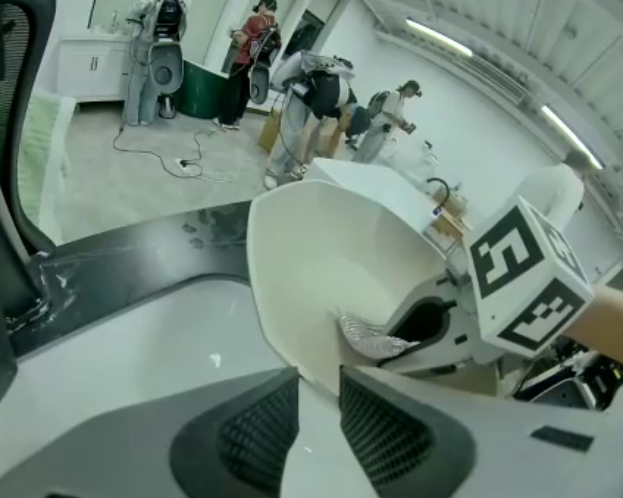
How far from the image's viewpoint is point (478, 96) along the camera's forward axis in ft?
9.79

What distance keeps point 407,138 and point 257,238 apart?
15.696 feet

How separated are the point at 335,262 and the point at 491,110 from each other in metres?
4.83

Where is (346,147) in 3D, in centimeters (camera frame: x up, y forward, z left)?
(214.2, 441.8, -71.4)

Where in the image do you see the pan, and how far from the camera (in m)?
[322,262], 0.295 m

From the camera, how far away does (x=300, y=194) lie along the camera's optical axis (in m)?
0.25

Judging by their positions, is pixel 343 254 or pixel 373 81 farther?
pixel 373 81

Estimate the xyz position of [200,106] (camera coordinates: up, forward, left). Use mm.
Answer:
(1672, 2207, 1296)

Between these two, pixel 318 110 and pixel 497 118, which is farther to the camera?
pixel 497 118

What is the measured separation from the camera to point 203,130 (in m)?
2.14

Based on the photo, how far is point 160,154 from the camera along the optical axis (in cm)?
154.9

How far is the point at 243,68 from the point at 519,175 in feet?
15.15

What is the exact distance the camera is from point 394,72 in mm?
3679

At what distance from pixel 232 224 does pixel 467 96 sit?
4.92m

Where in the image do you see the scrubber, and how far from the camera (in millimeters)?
(375,337), 195 millimeters

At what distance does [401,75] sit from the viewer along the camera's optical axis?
3.62 meters

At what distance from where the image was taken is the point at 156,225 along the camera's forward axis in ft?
0.77

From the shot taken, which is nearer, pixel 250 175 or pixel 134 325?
pixel 134 325

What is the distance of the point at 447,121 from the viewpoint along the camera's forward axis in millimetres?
3445
